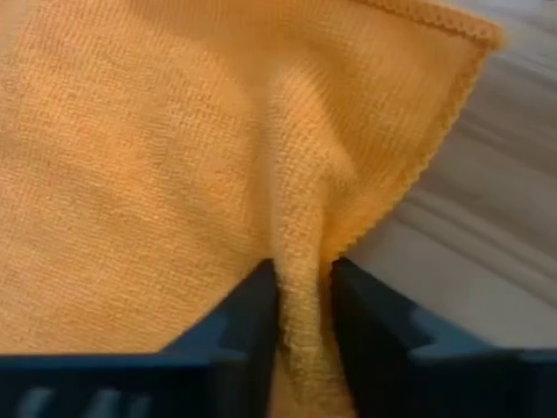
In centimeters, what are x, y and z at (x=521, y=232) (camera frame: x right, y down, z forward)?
(6.1, 0.6, 9.5)

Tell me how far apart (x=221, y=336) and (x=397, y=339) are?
0.029 meters

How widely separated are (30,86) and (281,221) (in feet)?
0.308

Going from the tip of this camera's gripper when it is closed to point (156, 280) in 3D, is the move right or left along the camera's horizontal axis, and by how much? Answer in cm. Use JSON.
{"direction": "left", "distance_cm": 4.3}

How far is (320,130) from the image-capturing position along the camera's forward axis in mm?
100

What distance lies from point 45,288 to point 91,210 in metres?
0.026

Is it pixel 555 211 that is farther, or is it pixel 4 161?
pixel 4 161

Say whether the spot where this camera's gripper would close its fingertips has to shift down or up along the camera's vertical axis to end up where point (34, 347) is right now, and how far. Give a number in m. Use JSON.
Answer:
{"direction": "down", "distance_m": 0.021}

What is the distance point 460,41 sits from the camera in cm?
10.3

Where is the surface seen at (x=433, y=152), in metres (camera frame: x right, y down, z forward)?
(0.041, -0.015, 0.100)

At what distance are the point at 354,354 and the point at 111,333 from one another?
0.220 feet

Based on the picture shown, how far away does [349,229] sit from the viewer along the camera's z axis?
3.85 inches

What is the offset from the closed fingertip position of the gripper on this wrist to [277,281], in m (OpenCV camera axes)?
(-0.009, -0.001, -0.019)

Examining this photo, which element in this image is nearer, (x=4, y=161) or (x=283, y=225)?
(x=283, y=225)

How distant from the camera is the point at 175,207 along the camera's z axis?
4.29 inches

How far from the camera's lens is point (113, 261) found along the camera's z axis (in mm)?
107

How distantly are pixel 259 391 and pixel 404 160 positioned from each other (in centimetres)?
6.7

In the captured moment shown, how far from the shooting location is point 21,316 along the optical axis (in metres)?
0.107

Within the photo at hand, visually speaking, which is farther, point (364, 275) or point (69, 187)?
point (69, 187)

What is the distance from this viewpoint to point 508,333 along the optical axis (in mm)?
92

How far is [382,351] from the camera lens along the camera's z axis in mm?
69

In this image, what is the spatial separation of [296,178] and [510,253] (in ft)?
0.186

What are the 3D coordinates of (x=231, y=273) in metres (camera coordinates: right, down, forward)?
(-0.013, 0.018, 0.104)

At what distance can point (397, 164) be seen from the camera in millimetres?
100

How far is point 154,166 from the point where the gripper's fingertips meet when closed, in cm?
5.5
